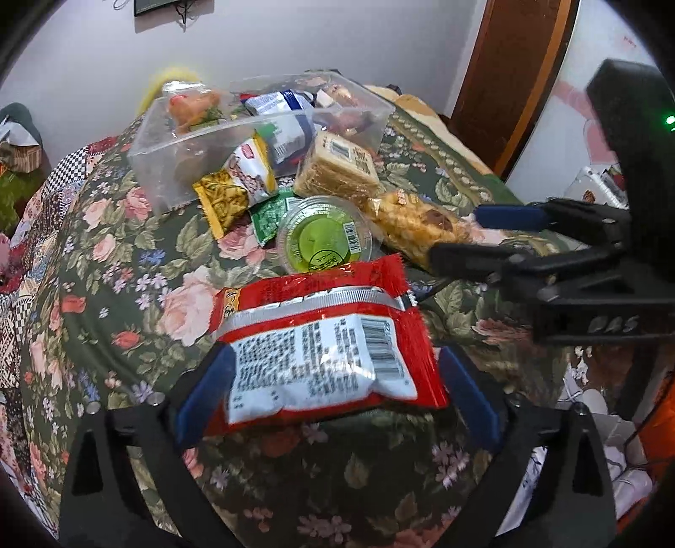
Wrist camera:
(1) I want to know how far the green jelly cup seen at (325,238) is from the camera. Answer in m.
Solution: 0.154 meters
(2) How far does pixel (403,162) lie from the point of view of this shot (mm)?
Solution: 280 millimeters
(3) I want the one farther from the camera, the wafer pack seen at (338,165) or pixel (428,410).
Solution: the wafer pack seen at (338,165)
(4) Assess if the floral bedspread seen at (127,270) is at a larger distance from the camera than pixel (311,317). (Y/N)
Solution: Y
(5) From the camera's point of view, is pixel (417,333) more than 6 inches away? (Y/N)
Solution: N
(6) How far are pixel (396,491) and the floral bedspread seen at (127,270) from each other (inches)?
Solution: 9.7 inches
